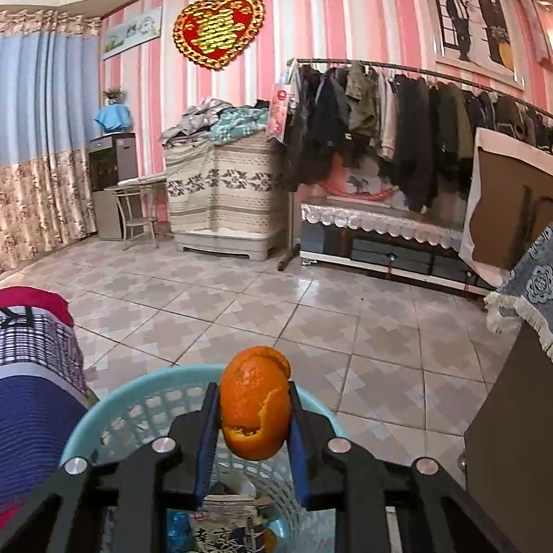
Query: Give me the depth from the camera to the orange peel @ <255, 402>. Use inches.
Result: 3.7 in
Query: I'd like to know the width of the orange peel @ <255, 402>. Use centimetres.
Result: 2.5 cm
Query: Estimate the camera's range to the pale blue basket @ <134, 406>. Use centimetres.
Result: 28.2 cm
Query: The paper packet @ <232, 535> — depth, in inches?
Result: 10.9 in
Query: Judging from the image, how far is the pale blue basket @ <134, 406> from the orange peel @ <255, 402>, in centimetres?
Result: 23.5 cm
